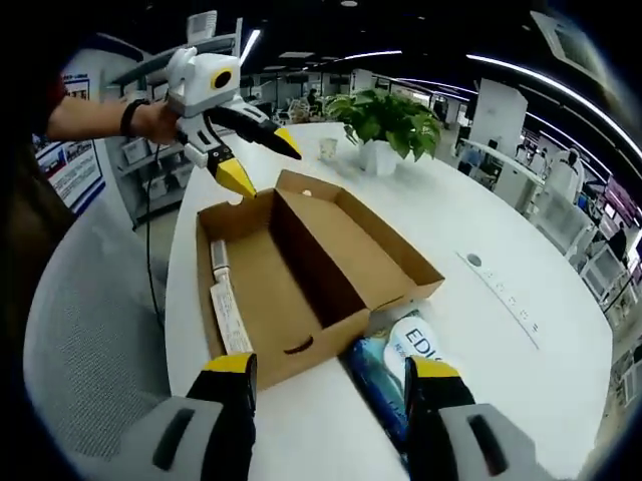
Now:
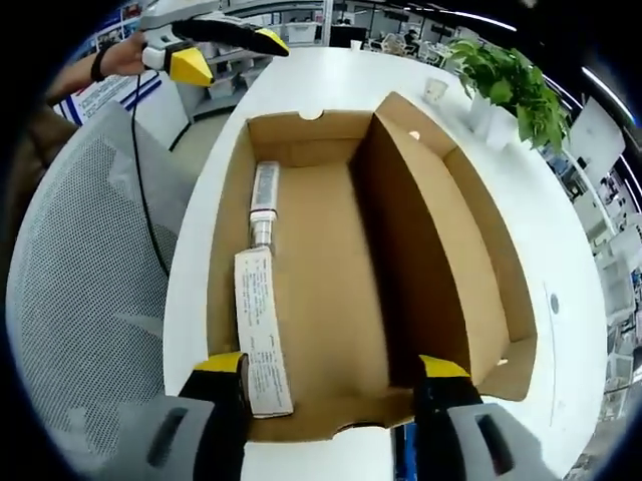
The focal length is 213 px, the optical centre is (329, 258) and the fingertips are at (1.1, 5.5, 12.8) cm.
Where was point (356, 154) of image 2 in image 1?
[271, 219]
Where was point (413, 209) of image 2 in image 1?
[310, 243]
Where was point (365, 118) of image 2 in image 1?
[270, 194]
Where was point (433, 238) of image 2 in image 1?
[327, 258]
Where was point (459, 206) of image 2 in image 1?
[351, 229]
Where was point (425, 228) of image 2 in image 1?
[320, 253]
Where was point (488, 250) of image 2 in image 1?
[382, 247]
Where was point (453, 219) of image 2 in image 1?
[344, 240]
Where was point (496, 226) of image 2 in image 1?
[383, 230]
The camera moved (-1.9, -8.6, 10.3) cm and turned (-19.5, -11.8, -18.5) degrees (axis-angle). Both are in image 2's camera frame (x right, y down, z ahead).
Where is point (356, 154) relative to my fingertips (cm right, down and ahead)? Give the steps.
Same point in image 1: (271, 219)
Lens distortion: too large to triangulate
Depth by eye ≈ 26.1 cm
Right of the camera ≈ 3.6 cm
Down from the camera ≈ -14.1 cm
Offset = (right, down, depth) - fingertips = (3.6, -14.1, 26.1) - (1.1, 5.5, 12.8) = (2.5, -19.6, 13.3) cm
Between the fingers? no
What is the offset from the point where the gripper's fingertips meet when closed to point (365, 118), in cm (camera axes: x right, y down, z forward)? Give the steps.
Same point in image 1: (270, 194)
Lens distortion: too large to triangulate
Depth by eye ≈ 21.3 cm
Right of the camera ≈ 4.3 cm
Down from the camera ≈ -17.0 cm
Offset = (right, down, depth) - fingertips = (4.3, -17.0, 21.3) - (1.1, 5.5, 12.8) = (3.2, -22.5, 8.5) cm
Between the fingers? no
